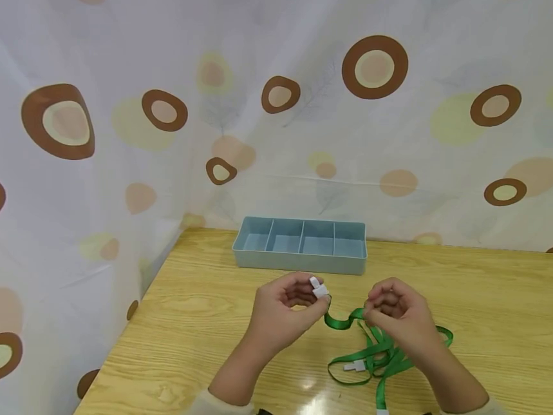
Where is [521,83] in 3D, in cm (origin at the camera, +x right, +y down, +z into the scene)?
(37.1, -21.0, 45.6)

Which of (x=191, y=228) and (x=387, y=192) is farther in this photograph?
(x=191, y=228)

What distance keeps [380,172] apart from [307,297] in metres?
0.317

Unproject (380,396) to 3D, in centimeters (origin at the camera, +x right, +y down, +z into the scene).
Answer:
(16.8, 33.7, 48.9)

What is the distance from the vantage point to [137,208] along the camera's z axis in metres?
0.646

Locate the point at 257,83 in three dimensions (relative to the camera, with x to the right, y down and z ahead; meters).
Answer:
(-0.030, -0.228, 0.545)

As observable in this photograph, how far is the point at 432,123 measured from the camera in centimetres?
52.9

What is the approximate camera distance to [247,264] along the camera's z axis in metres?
0.716

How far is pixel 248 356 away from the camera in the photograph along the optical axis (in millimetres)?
387

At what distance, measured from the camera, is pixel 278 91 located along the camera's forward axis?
53.7 centimetres

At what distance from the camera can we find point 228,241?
2.593ft

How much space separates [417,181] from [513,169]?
6.69 inches

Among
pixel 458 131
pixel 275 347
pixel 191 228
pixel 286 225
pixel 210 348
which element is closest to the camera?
pixel 275 347

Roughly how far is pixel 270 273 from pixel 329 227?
17.8 cm

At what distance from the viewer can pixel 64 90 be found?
421mm

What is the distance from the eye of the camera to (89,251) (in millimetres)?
519

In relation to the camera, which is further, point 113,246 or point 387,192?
point 387,192

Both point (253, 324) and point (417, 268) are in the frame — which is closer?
point (253, 324)

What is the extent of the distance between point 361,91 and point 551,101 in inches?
11.66

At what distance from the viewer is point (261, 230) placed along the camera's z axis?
2.654 ft

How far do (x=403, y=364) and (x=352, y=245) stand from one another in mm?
301

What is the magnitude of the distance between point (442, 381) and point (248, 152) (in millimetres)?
522

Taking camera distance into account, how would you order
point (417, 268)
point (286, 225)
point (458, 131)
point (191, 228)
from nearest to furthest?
1. point (458, 131)
2. point (417, 268)
3. point (286, 225)
4. point (191, 228)
